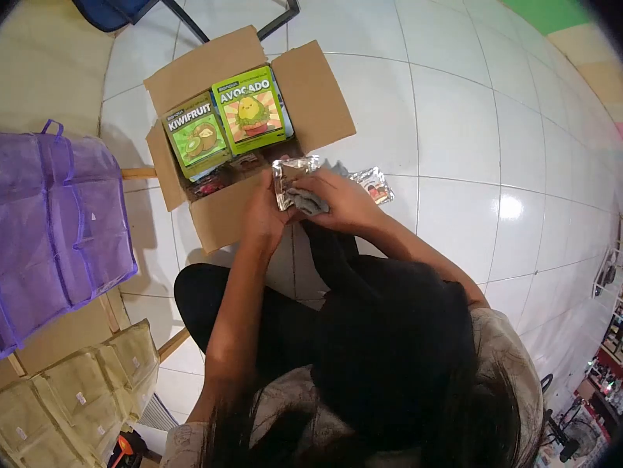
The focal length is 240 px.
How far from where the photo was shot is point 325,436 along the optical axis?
133 mm

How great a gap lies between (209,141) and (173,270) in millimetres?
344

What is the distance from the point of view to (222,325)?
0.312m

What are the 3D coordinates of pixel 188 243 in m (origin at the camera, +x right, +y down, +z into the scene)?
(-0.301, 0.022, 0.535)

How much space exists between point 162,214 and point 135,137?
0.231m

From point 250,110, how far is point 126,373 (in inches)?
21.00

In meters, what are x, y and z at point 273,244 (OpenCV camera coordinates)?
(-0.057, 0.015, 0.352)

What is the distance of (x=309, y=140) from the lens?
39.4 centimetres

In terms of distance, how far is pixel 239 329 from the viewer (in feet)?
1.030

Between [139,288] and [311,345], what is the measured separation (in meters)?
0.512

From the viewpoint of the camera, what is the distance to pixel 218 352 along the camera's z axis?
0.988 ft

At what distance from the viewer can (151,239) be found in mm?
522

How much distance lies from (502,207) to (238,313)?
0.733m

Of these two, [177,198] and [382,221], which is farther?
[177,198]

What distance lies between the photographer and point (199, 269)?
1.477 ft

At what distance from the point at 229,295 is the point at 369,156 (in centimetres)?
41.2

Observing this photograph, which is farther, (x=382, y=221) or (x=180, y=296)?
(x=180, y=296)

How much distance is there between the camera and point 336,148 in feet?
1.669

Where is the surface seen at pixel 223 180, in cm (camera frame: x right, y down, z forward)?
(-18.5, -11.4, 47.5)

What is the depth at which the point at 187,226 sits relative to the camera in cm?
52.6
